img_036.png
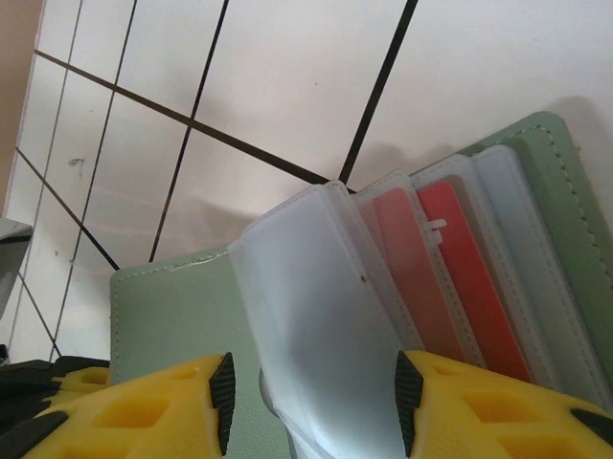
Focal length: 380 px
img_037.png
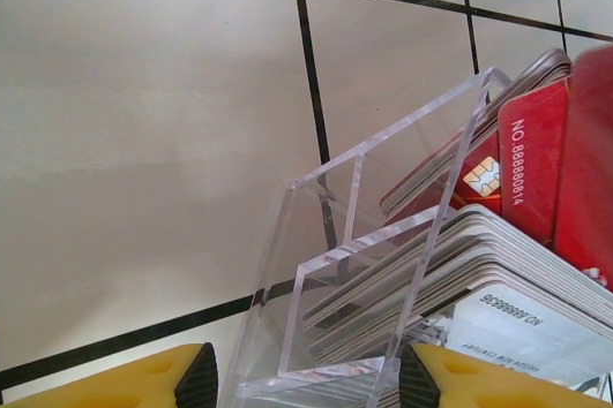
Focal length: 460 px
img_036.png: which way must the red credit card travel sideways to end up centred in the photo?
left
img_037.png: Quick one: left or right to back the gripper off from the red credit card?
left
